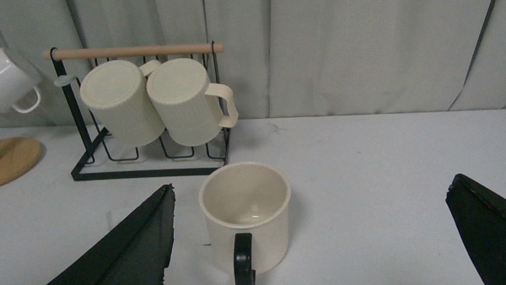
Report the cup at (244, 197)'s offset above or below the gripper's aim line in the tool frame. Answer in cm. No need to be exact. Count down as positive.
22

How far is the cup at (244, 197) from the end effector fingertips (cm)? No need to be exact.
32

